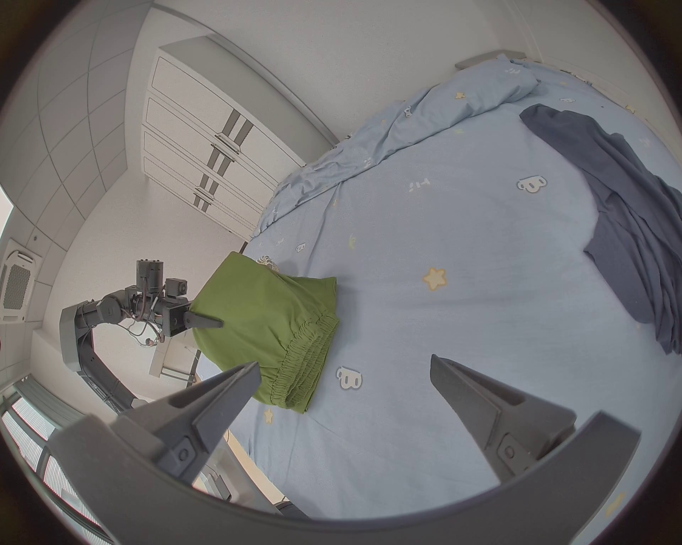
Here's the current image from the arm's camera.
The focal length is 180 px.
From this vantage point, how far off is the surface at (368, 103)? about 110.9 cm
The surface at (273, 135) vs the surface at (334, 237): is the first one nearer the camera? no
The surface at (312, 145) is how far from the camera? about 128.4 cm
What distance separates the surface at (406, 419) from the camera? about 18.2 cm
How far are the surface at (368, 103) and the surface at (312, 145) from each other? about 56.1 cm
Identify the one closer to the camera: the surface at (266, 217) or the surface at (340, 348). the surface at (340, 348)
